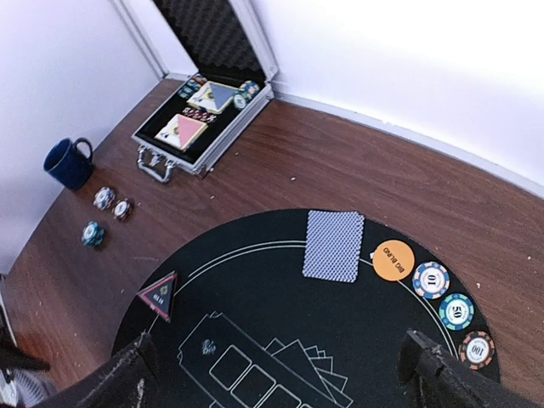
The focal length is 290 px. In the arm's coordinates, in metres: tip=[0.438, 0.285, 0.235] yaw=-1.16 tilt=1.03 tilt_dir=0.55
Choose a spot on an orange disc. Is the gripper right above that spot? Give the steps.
Orange disc: at (393, 261)
Where the gripper would land: (328, 366)
Gap right in the picture ≈ 0.084 m
Gap up in the picture ≈ 0.108 m
Picture right, in the arm's axes = (cos(yaw), sin(yaw)) = (cos(-1.16), sin(-1.16)) = (0.399, -0.917)
Picture up, in the arm's axes = (-sin(yaw), cos(yaw)) = (0.917, 0.399)
Move = gap right * picture right + gap up * picture up = 0.084 * (0.399, -0.917) + 0.108 * (0.917, 0.399) = (0.133, -0.034) m
New position = tip + move = (0.438, 0.285) + (0.133, -0.034) = (0.571, 0.251) m
Distance to move = sqrt(0.133^2 + (-0.034)^2) = 0.137 m
Lined up (within 0.02 m)? 0.137 >= 0.02, so no
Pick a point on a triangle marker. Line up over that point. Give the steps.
Triangle marker: at (157, 295)
Where the gripper would land: (328, 366)
Gap right in the picture ≈ -0.217 m
Gap up in the picture ≈ 0.090 m
Picture right, in the arm's axes = (cos(yaw), sin(yaw)) = (cos(-1.16), sin(-1.16)) = (0.399, -0.917)
Picture up, in the arm's axes = (-sin(yaw), cos(yaw)) = (0.917, 0.399)
Move = gap right * picture right + gap up * picture up = -0.217 * (0.399, -0.917) + 0.090 * (0.917, 0.399) = (-0.004, 0.235) m
New position = tip + move = (0.438, 0.285) + (-0.004, 0.235) = (0.434, 0.520) m
Distance to move = sqrt((-0.004)^2 + 0.235^2) = 0.235 m
Already lined up (within 0.02 m)? 0.235 >= 0.02, so no
